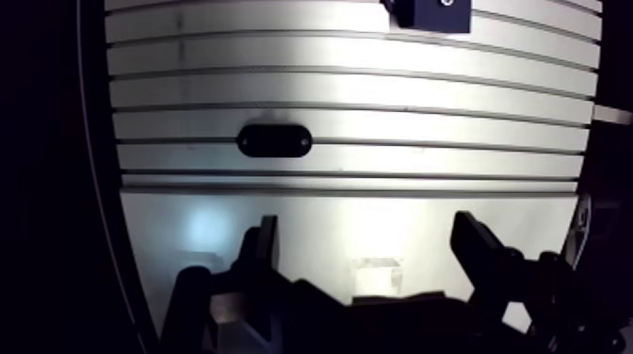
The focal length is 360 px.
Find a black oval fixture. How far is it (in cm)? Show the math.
Location: (267, 140)
Edge pixels: (236, 140), (311, 140)
Apparent size = 311 - 236 = 75 px
Real size ≈ 10.4 cm
Distance from the camera = focal length * real size / apparent size = 360 * 10.4 / 75 = 49.9 cm
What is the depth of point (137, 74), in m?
0.474
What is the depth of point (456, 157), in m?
0.512
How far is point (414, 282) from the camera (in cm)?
59.1
